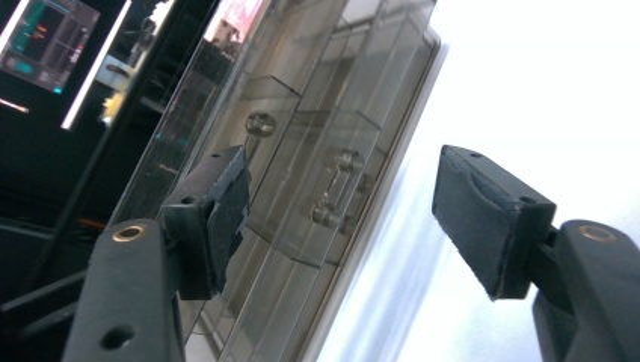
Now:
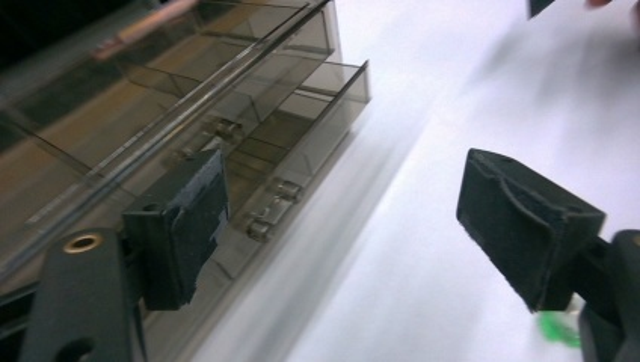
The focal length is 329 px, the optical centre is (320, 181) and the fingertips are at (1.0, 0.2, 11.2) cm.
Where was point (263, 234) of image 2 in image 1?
[325, 219]
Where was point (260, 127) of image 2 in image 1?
[304, 97]
